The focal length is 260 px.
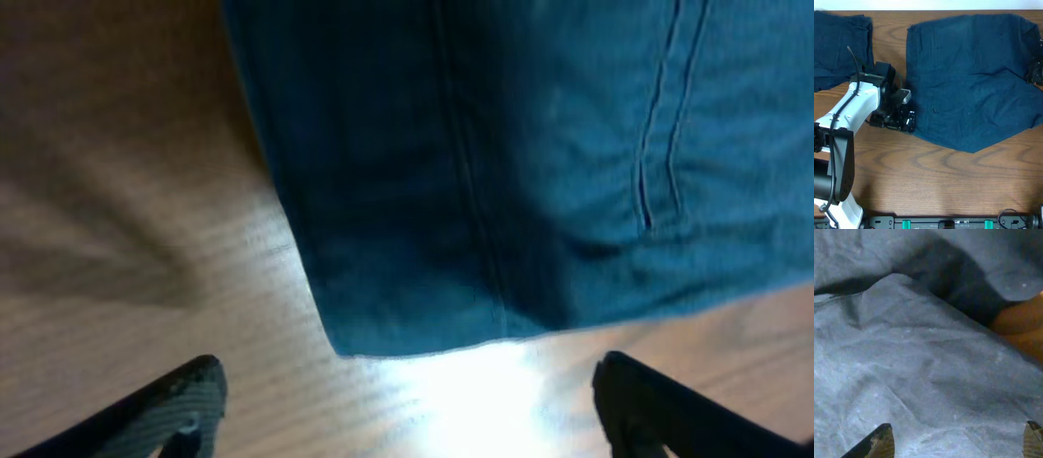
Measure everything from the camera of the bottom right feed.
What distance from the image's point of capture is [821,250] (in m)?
0.249

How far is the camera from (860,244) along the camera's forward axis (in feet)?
0.775

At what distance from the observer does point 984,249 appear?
0.204m

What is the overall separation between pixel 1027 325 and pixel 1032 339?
0.012 meters

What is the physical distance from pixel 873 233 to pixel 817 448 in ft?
0.761

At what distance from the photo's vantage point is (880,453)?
0.082 m

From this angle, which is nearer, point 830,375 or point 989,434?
point 989,434

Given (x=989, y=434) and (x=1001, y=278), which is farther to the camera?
(x=1001, y=278)

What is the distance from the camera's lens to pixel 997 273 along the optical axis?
204 mm

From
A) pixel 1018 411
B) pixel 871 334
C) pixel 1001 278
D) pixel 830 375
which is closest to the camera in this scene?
pixel 1018 411

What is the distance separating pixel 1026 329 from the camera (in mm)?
203

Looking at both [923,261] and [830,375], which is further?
[830,375]

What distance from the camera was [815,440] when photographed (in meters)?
0.289

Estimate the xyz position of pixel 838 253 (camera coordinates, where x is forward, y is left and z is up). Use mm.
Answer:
(244, 82, 83)

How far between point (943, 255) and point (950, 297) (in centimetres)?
3.5

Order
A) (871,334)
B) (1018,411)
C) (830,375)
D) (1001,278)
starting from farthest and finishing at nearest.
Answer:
(830,375)
(1001,278)
(871,334)
(1018,411)

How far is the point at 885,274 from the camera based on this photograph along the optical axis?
234mm

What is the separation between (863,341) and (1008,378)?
0.105 m

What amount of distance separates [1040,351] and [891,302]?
125mm

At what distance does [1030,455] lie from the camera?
0.251 ft

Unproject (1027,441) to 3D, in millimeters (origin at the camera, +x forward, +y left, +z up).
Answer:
(87, -35, -35)

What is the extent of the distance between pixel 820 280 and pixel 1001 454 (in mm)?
221

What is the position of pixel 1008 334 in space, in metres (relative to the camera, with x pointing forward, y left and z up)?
(0.208, -0.067, 0.008)
